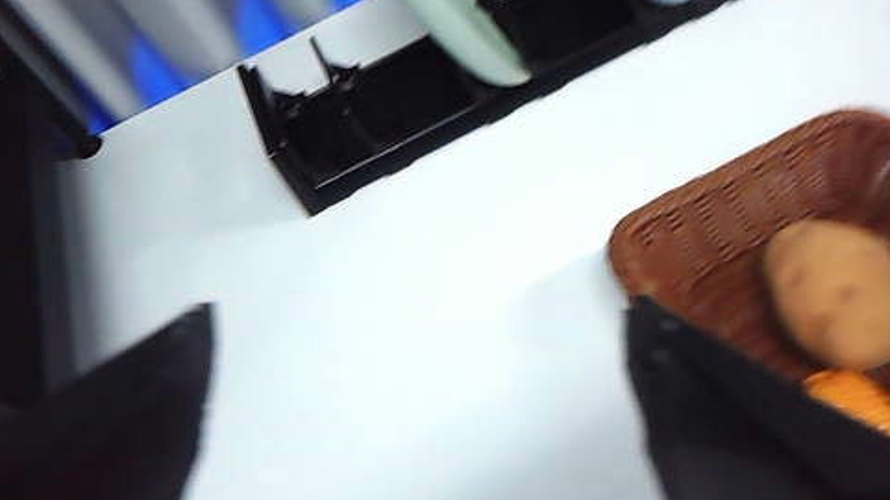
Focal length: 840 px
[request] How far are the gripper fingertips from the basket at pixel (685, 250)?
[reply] Distance is 0.435m.
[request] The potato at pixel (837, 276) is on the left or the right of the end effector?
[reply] I'm going with right.
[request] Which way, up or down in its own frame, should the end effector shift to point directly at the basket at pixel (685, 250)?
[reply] It's down.
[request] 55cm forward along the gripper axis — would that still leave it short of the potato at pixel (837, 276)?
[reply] no
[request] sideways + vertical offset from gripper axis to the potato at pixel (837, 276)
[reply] Go 0.219m right and 0.142m down.
